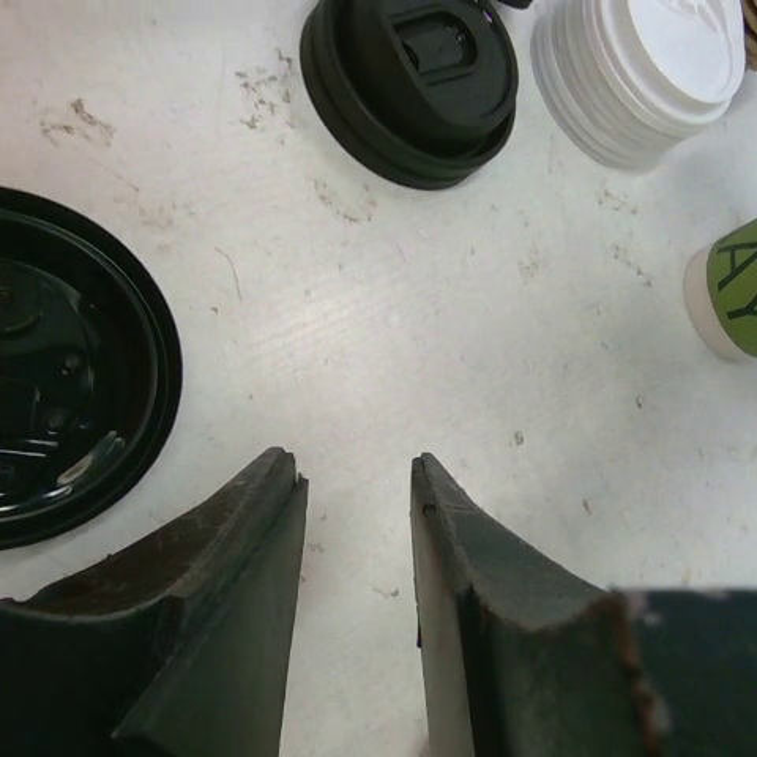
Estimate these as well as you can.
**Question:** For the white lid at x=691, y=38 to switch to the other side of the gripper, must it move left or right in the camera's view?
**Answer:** left

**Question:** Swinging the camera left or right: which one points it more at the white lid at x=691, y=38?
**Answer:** right

